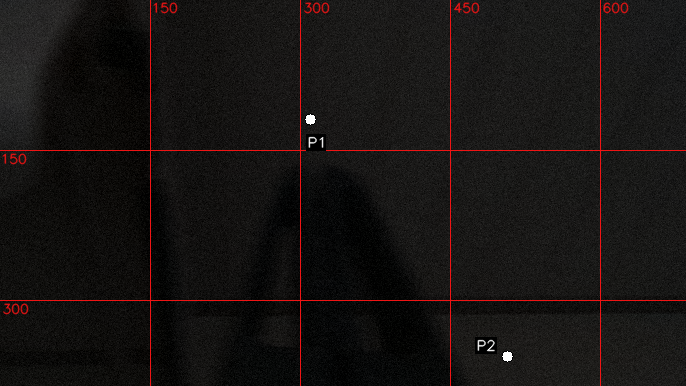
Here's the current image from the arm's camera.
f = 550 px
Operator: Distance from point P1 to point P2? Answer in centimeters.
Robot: Close to 57.6cm.
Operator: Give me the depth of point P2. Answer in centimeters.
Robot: I'd say 101.2cm.
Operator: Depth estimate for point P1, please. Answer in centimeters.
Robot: 74.6cm, roughly.
